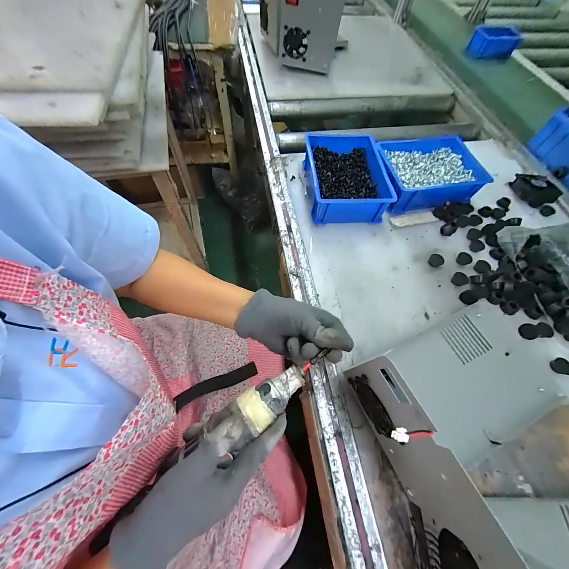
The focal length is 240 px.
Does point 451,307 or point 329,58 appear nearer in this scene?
point 451,307

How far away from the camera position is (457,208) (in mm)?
484

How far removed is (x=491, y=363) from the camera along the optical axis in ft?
1.135

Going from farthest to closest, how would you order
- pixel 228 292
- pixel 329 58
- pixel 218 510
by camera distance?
pixel 329 58 → pixel 228 292 → pixel 218 510

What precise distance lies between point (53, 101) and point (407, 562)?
75.0 cm

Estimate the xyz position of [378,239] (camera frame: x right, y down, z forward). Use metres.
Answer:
(0.179, -0.087, 0.460)

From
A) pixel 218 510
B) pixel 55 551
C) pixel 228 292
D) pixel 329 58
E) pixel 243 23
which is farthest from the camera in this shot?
pixel 243 23

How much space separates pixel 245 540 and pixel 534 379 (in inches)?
18.95

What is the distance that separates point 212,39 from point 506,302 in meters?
1.176

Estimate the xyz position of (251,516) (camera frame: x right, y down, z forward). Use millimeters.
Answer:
(-51, 361, 373)

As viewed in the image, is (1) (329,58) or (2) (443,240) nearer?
(2) (443,240)

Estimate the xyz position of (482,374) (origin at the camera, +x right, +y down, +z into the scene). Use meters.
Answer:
(0.279, 0.126, 0.339)

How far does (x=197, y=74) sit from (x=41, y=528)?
116.9 centimetres

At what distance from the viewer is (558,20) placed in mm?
1221

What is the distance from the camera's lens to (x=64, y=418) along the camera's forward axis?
16.9cm

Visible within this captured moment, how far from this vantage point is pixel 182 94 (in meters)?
1.027

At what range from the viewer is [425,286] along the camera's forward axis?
419mm

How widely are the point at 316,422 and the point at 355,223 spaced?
0.356 m

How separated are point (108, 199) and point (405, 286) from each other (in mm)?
438

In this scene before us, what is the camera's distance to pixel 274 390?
0.842 ft

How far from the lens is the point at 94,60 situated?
398mm

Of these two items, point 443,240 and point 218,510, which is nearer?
point 218,510

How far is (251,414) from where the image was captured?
24.2 centimetres
